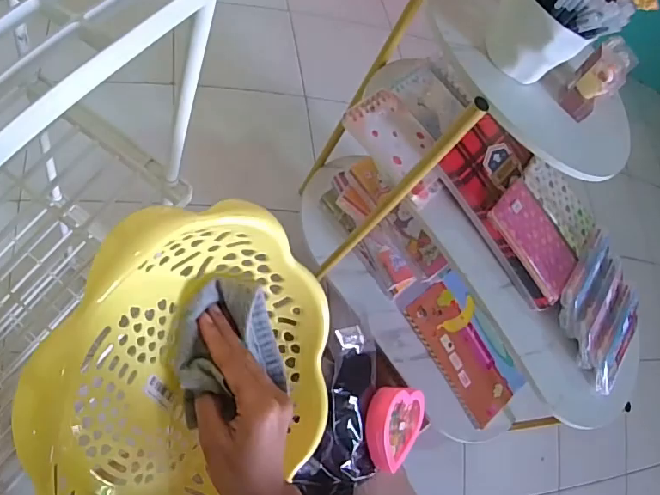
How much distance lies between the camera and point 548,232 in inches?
26.51

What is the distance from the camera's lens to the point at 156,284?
0.332 meters

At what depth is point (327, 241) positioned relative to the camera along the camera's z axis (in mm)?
902

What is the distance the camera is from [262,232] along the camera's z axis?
0.341m

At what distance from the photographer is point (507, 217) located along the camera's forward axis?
0.645m

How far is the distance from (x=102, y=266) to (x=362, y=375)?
23.20 inches

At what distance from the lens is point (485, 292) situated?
653 millimetres

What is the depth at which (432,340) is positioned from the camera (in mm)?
934

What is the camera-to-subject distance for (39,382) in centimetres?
19.9

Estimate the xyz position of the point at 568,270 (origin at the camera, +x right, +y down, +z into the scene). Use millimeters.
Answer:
(330, 19, 668)

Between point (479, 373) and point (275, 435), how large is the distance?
694 millimetres

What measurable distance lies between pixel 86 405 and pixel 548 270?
0.576 metres

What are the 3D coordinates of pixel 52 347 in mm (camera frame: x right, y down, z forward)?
(-120, 43, 205)

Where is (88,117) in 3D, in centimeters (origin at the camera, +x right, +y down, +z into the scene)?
(-20.5, -12.0, 42.2)

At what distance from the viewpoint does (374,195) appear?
2.824ft
